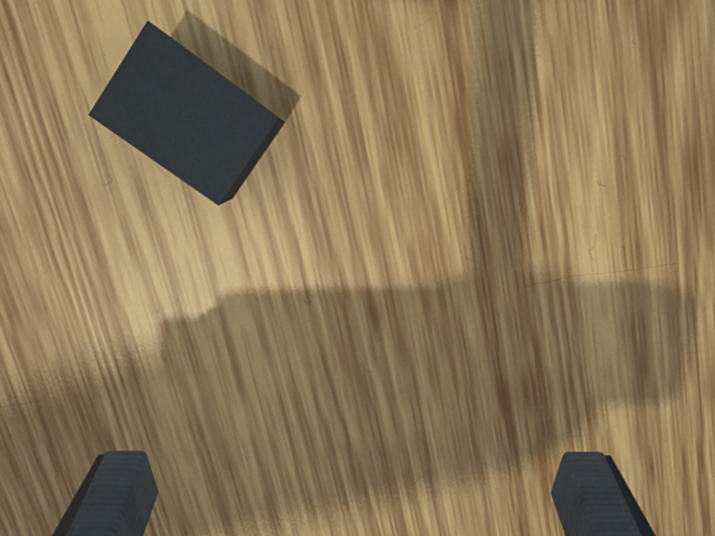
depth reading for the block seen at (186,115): 126 mm.
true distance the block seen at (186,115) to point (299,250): 48 mm.
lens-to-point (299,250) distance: 154 mm.
